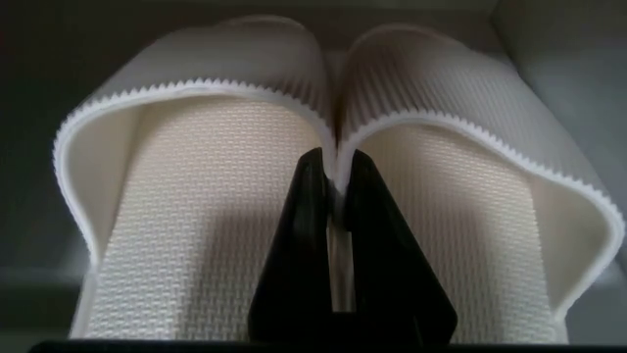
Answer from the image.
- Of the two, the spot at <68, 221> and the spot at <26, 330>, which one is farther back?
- The spot at <68, 221>
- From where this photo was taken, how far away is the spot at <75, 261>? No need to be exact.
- 190 mm
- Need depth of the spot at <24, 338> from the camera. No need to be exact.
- 167 mm
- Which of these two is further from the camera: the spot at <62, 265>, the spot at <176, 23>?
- The spot at <176, 23>
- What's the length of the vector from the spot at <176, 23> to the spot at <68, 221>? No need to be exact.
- 173 mm
